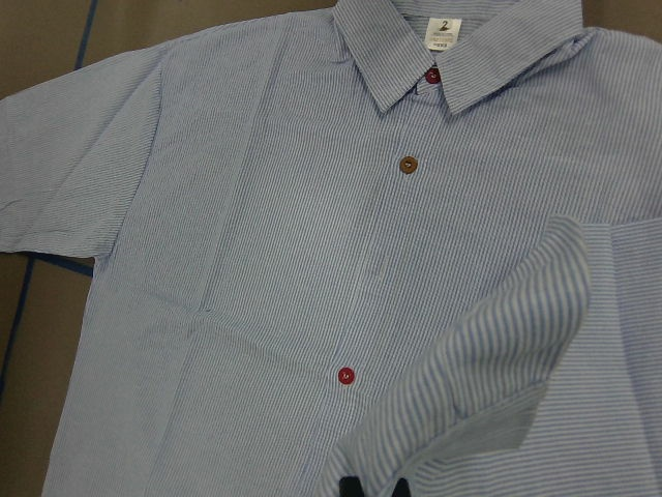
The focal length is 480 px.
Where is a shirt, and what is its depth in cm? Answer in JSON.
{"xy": [378, 271], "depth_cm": 36.3}
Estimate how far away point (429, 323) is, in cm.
34.5
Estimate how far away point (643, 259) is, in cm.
29.9
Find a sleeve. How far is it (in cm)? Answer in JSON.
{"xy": [77, 132], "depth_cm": 49.8}
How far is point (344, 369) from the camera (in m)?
0.358
